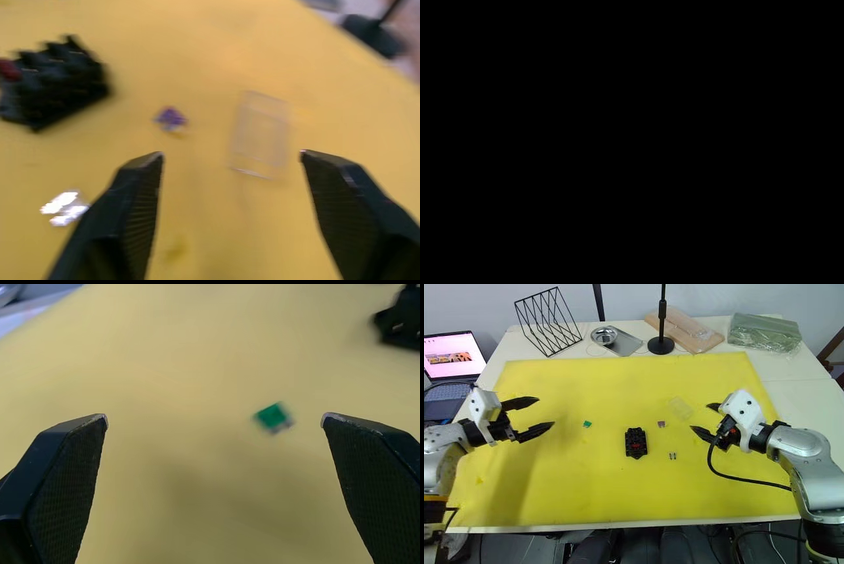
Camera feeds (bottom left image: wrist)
I'm about to grab the green fuse at pixel 275,417. How wide is it? -> 20 mm
Could you estimate how far the green fuse at pixel 275,417 is from the camera? -> 199 mm
